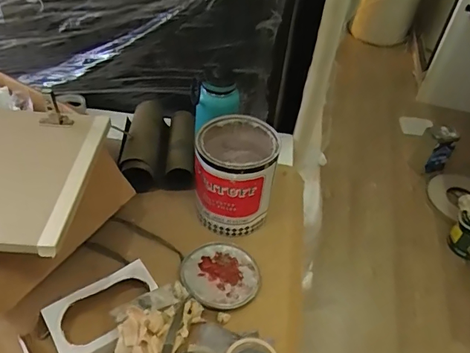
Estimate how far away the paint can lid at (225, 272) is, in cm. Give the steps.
Opposite edges: (179, 276), (260, 276)
Actual span ≈ 15.8 cm
Span in the image = 260 - 179 = 81 px
Focal length ≈ 430 px
Depth = focal length × actual span / span in the image = 430 × 15.8 / 81 = 83.9 cm
